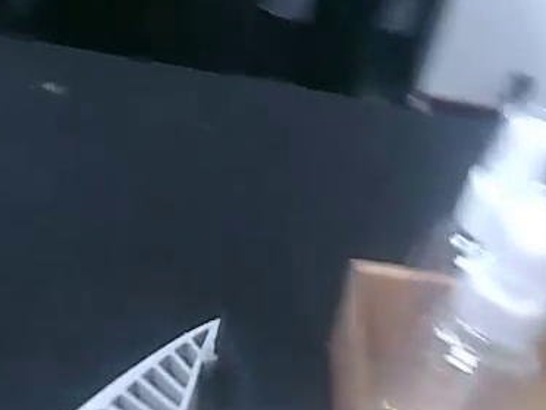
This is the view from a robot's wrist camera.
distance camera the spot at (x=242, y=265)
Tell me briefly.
Depth: 35.1 centimeters.
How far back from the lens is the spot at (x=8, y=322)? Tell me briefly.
Maybe 30.2 centimeters.
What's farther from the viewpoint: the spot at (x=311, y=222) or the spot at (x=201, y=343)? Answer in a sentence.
The spot at (x=311, y=222) is further.
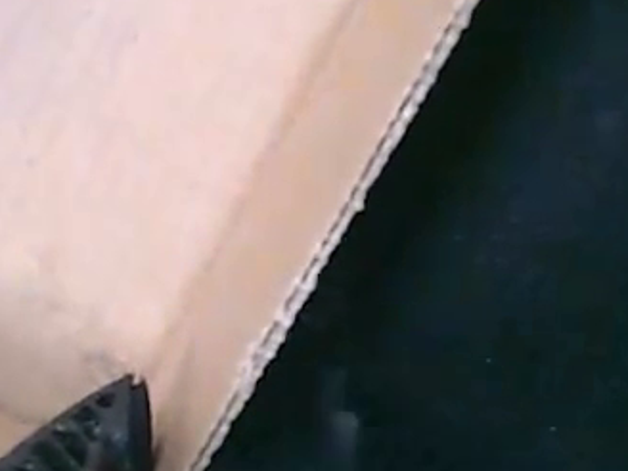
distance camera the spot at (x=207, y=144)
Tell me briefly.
Depth: 14.0 centimeters.
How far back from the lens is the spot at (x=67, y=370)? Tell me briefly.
Maybe 14.5 centimeters.
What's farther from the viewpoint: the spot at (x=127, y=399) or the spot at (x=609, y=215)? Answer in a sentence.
The spot at (x=609, y=215) is further.
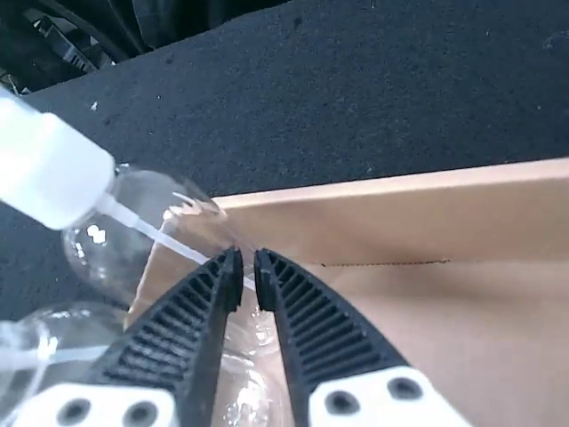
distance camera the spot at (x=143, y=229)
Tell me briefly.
Depth: 12.4 centimeters.
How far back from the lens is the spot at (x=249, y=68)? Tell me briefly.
Maybe 28.5 centimeters.
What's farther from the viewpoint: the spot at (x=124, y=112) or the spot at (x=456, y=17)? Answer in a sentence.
The spot at (x=124, y=112) is further.
